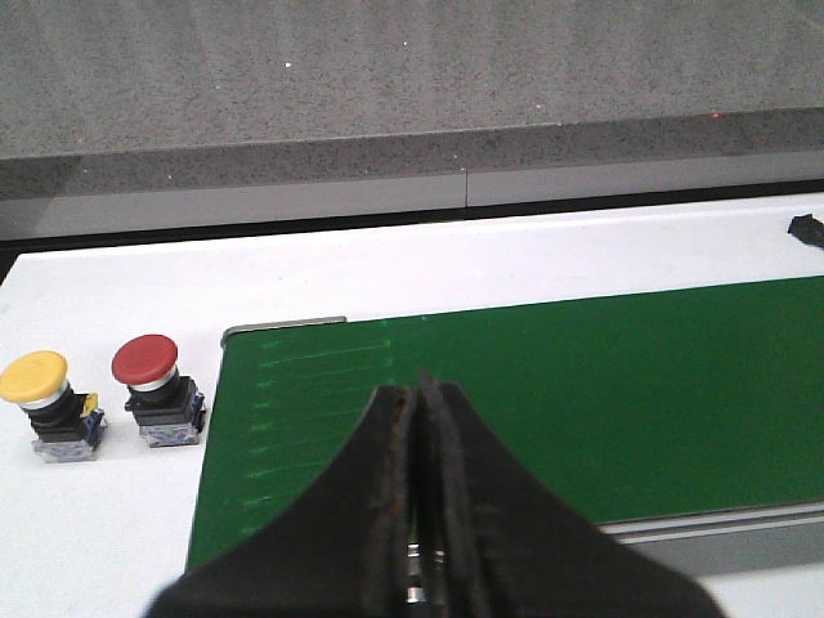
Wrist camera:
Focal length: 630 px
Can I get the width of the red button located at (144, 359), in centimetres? around 3.7 centimetres
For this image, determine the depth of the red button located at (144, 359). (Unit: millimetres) around 385 millimetres
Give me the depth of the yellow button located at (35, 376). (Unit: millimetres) around 380 millimetres
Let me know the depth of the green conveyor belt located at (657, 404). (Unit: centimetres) around 34.9 centimetres
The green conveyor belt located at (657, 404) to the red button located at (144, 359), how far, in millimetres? around 300 millimetres
